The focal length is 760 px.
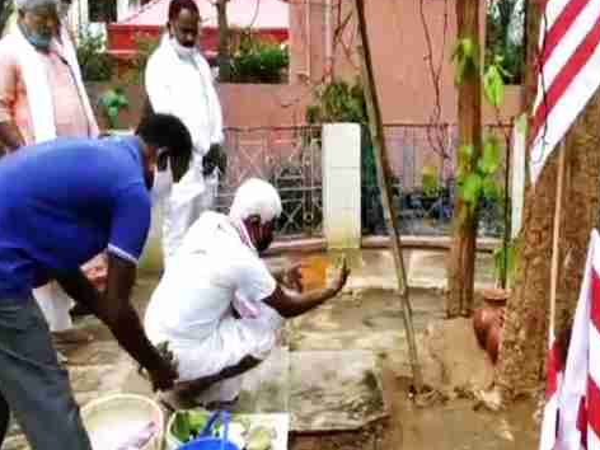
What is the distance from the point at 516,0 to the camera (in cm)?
644

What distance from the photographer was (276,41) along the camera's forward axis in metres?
15.9

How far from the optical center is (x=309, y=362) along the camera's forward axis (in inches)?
163

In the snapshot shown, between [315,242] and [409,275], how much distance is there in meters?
1.14

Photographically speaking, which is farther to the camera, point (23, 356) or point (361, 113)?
point (361, 113)

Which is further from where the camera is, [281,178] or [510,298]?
[281,178]

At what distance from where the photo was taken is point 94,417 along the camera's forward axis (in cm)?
321

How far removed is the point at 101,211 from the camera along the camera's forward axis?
2.32m

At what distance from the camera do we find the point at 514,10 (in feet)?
23.1

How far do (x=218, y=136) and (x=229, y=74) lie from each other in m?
8.57

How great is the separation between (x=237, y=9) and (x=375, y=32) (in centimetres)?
813

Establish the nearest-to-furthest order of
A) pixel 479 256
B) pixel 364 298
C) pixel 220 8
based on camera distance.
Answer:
pixel 364 298
pixel 479 256
pixel 220 8

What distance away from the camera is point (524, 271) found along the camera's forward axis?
3.44 meters

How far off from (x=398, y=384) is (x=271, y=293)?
1040mm

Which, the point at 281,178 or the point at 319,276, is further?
the point at 281,178

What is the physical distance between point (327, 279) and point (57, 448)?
82.6 inches

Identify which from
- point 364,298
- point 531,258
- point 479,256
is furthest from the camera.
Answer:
point 479,256

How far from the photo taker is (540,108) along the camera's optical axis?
9.68 ft

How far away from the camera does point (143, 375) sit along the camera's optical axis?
13.0 feet

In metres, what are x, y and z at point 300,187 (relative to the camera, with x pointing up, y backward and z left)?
(0.35, -7.15, -0.01)

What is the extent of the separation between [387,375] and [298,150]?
3.51 meters

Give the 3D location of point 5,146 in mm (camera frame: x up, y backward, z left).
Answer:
(389, -3892, 1467)

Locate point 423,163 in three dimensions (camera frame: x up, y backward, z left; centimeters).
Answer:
(70, -859, -141)
